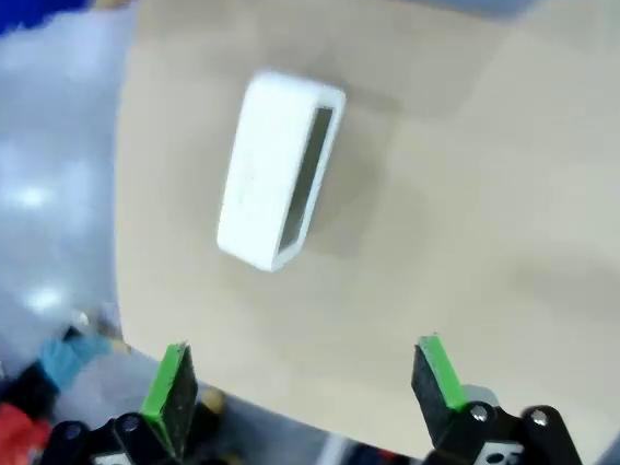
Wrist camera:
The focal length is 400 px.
Q: distance camera the spot at <382, 343>
No need to be exact.
A: 345 mm.
Q: distance camera the spot at <205, 85>
No need to be exact.
A: 329 mm.
Q: distance camera the spot at <13, 358>
No need to be exact.
A: 2360 mm.
Q: distance camera the spot at <69, 301>
No need to be exact.
A: 1837 mm.
Q: distance camera the spot at <336, 256>
No need to be exact.
A: 335 mm.
Q: distance camera the spot at <342, 380>
No need to be exact.
A: 370 mm.
Q: How far is the spot at <336, 256> away from the spot at <303, 298>? No need to be exact.
A: 53 mm.
Q: How far is the spot at <303, 298> from me, looking through this camera? No need to be exact.
A: 356 mm.
